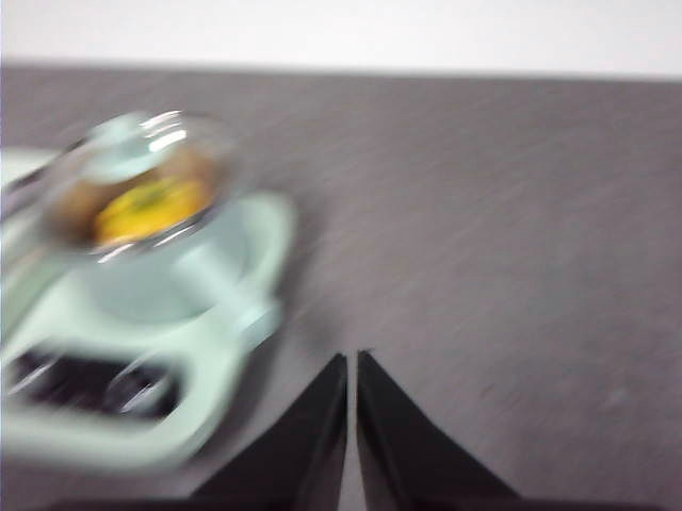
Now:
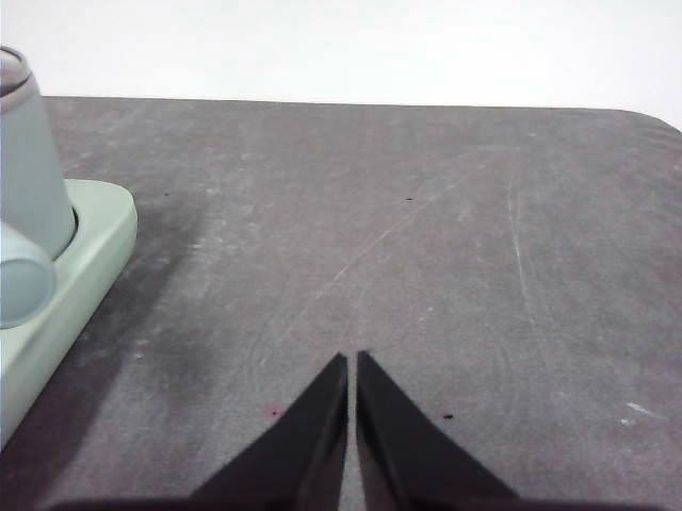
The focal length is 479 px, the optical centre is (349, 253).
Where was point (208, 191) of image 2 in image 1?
[331, 179]
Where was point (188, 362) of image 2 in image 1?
[324, 329]
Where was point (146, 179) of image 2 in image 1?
[285, 164]
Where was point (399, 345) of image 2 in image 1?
[461, 332]
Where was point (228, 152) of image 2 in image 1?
[346, 136]
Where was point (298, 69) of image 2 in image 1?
[409, 43]
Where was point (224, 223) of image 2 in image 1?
[344, 213]
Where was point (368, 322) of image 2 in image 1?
[442, 311]
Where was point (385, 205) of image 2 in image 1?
[469, 203]
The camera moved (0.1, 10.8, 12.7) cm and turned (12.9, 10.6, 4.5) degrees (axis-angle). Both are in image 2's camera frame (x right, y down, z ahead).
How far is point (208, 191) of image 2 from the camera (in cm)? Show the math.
In image 1: (331, 179)
Lens distortion: small
With the camera's turn undone = (331, 179) rotated by (-12.9, -10.6, -4.5) degrees = (239, 292)
Parallax in y = 292 - 191 = 101 px
Pixels from centre = 292 - 253 = 39 px
Depth = (focal length · move down - pixels from centre · move ahead) / parallax = (479 · 10.8 - 39 · 12.7) / 101 = (5173.2 - 495.3) / 101 = 4677.9 / 101 = 46.3 cm
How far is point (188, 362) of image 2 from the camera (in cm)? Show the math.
In image 1: (324, 329)
Lens distortion: small
With the camera's turn undone = (324, 329) rotated by (-12.9, -10.6, -4.5) degrees = (239, 455)
Parallax in y = 455 - 362 = 93 px
Pixels from centre = 455 - 253 = 202 px
Depth = (focal length · move down - pixels from centre · move ahead) / parallax = (479 · 10.8 - 202 · 12.7) / 93 = (5173.2 - 2565.4) / 93 = 2607.8 / 93 = 28.0 cm
